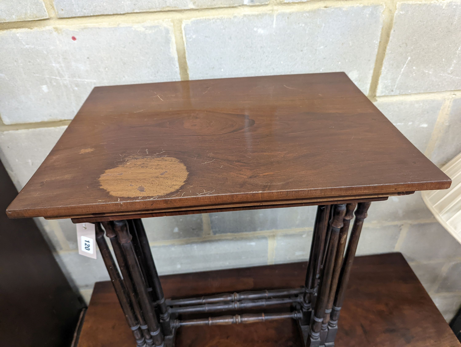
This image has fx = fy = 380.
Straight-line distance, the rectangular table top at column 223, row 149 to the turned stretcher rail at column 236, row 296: forty-four centimetres.
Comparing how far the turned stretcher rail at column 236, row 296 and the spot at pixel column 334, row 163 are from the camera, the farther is the turned stretcher rail at column 236, row 296.
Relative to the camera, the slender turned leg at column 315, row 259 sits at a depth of eighty centimetres.
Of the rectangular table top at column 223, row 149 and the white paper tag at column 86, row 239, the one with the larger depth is the white paper tag.
